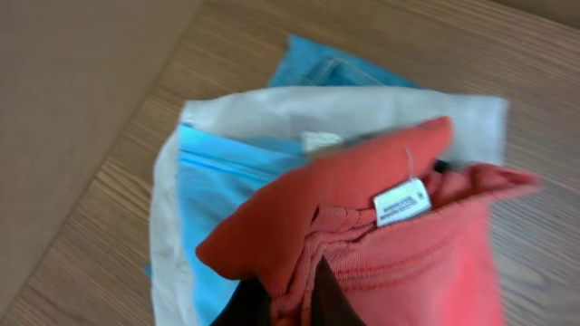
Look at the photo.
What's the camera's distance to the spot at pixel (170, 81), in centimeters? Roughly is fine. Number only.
36
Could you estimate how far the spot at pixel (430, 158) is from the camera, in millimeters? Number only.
203
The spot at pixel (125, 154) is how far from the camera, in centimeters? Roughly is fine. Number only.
35
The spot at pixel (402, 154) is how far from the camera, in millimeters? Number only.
193
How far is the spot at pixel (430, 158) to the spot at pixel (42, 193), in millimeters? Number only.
398
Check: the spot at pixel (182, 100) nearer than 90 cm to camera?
Yes.
